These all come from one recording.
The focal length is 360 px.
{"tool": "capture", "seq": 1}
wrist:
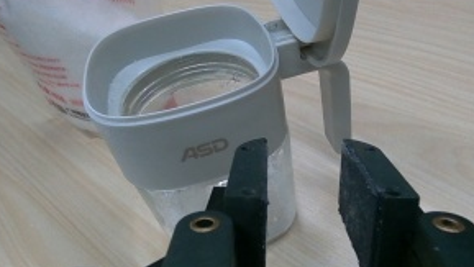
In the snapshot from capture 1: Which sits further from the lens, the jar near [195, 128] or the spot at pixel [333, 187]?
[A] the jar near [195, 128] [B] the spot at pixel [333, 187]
[B]
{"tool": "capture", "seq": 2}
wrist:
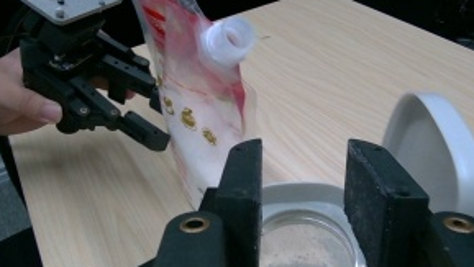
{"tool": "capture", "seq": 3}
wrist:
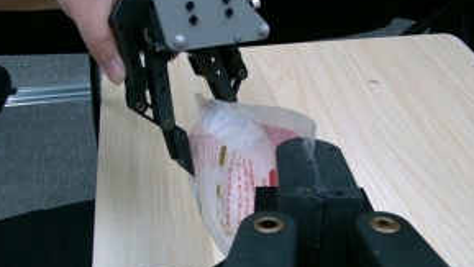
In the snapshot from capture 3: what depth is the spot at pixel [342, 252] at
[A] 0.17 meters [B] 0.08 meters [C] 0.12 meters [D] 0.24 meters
[B]
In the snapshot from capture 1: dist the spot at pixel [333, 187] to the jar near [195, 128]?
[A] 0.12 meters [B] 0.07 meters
[A]
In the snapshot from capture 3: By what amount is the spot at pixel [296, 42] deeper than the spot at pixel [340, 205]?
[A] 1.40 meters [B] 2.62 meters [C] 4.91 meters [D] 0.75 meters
[A]
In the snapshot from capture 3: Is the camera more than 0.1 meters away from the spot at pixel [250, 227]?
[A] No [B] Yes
[A]
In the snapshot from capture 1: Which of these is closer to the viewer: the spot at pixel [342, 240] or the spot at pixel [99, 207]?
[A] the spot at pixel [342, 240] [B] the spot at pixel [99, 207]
[A]
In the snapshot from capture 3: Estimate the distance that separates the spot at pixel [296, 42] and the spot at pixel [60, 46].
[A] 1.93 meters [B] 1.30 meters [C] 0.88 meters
[C]
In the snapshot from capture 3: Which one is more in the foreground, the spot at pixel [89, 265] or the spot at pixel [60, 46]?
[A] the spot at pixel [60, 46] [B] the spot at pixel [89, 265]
[B]
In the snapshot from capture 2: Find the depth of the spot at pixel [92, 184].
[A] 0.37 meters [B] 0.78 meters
[A]
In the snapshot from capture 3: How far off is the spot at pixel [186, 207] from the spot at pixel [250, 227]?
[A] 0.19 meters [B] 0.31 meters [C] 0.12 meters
[B]
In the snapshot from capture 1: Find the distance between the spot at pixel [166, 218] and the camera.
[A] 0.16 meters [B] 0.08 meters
[A]
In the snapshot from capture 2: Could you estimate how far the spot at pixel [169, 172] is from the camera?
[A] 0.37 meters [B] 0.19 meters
[A]
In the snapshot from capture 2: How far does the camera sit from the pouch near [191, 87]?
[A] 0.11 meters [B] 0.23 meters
[B]
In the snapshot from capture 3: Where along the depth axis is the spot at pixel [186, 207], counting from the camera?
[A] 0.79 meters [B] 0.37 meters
[B]
